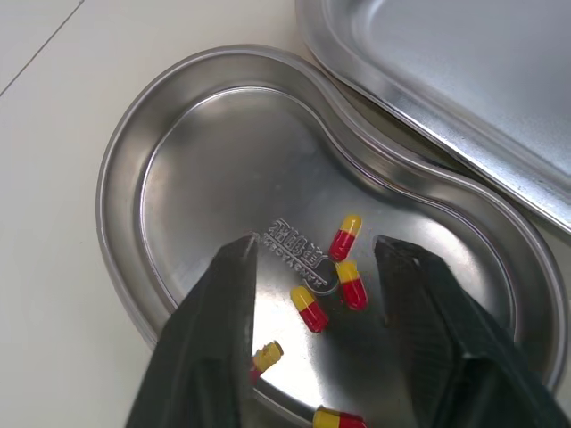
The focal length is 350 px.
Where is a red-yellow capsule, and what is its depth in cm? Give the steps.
Location: (353, 292)
Endpoints: (343, 261), (359, 309)
Span in the image = sqrt((359 - 343)**2 + (309 - 261)**2) = 51 px
Physical span ~ 1.9 cm
Depth = focal length * physical span / span in the image = 350 * 1.9 / 51 = 13.0 cm
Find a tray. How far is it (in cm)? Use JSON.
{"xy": [241, 143], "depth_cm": 15.8}
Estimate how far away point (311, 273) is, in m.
0.140
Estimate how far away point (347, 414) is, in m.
0.124
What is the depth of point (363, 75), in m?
0.130
